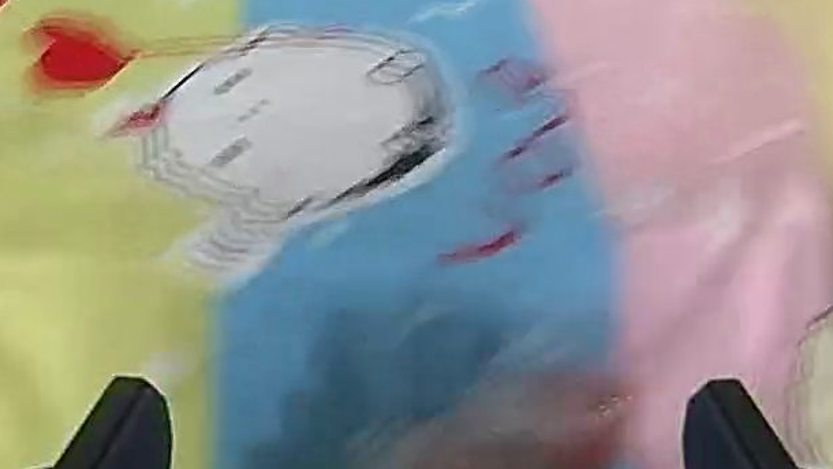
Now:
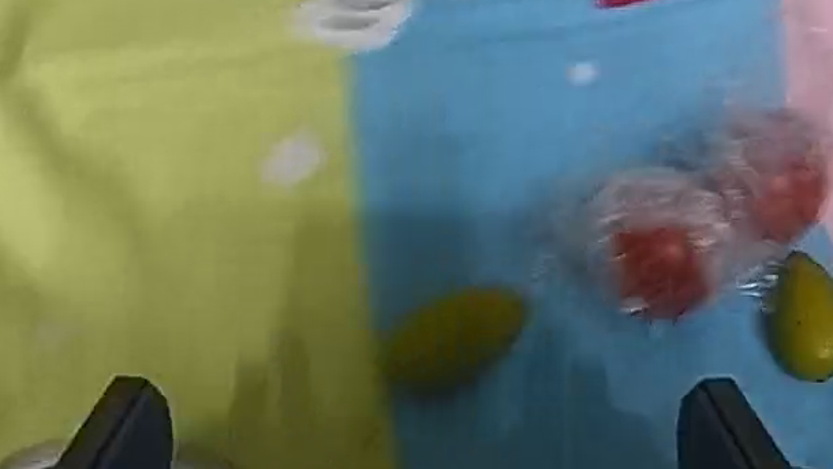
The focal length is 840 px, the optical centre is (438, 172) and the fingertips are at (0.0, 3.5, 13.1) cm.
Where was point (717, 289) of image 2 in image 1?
out of view
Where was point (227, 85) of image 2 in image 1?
[116, 304]
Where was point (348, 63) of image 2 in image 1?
[216, 298]
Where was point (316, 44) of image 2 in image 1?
[193, 274]
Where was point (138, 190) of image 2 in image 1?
[35, 387]
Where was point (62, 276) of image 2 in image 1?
out of view
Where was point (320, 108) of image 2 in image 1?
[188, 336]
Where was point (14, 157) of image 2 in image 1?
out of view
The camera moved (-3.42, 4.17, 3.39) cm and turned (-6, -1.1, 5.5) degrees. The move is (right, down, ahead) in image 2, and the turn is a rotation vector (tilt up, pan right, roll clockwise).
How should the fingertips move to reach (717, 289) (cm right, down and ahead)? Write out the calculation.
In image 1: out of view, so can't triangulate
Estimated depth ≈ 17.8 cm
Right of the camera ≈ 6.2 cm
Down from the camera ≈ 2.6 cm
Offset = (right, down, depth) - fingertips = (6.2, 2.6, 17.8) - (0.0, 3.5, 13.1) = (6.2, -0.9, 4.7) cm
Between the fingers? no
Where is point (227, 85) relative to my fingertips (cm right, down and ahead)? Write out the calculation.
In image 1: (116, 304)
Lens distortion: too large to triangulate
Estimated depth ≈ 19.2 cm
Right of the camera ≈ -5.0 cm
Down from the camera ≈ -2.0 cm
Offset = (right, down, depth) - fingertips = (-5.0, -2.0, 19.2) - (0.0, 3.5, 13.1) = (-5.0, -5.5, 6.1) cm
Between the fingers? no
